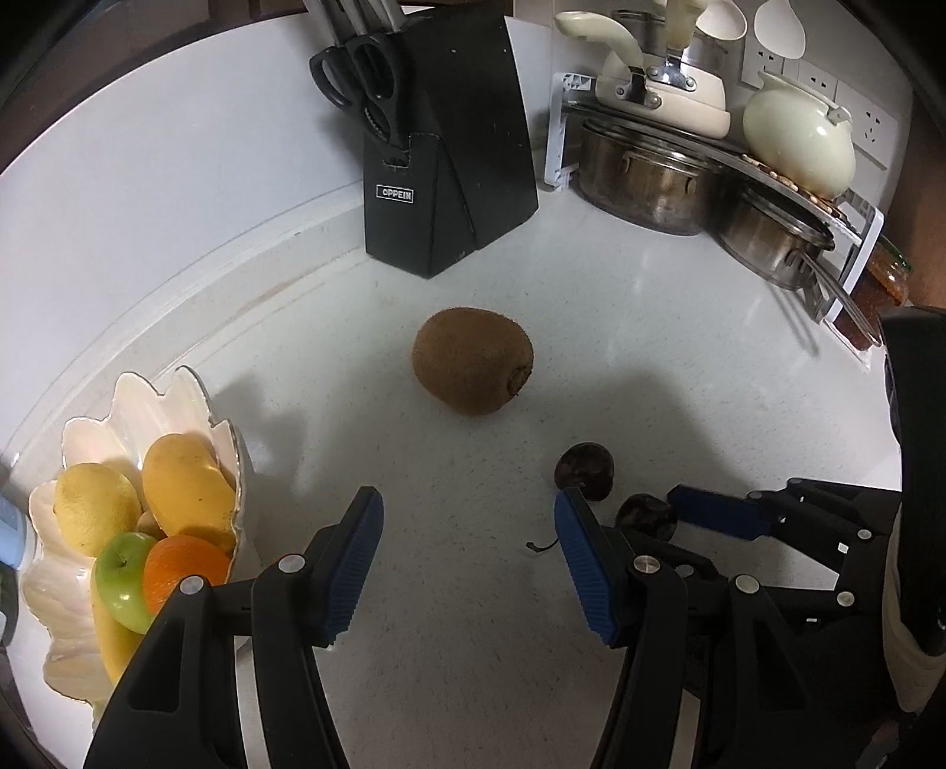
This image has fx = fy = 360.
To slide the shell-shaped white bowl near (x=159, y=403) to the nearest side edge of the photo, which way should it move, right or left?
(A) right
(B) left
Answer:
(B) left
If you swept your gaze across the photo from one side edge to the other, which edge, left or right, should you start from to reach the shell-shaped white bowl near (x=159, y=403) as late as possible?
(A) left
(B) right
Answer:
(B) right
